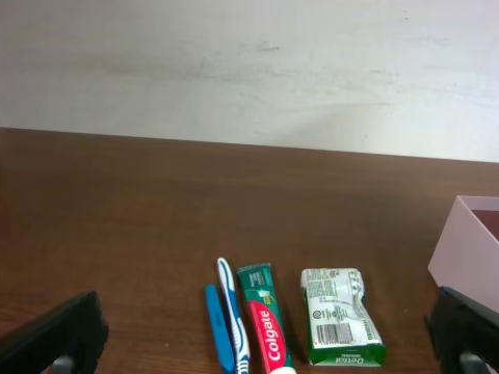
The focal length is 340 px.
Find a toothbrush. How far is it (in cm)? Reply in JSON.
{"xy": [240, 339], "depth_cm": 26.3}
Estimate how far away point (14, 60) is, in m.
0.590
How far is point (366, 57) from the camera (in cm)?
54.9
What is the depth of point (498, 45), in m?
0.525
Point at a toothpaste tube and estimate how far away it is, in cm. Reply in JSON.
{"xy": [254, 274], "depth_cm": 32.8}
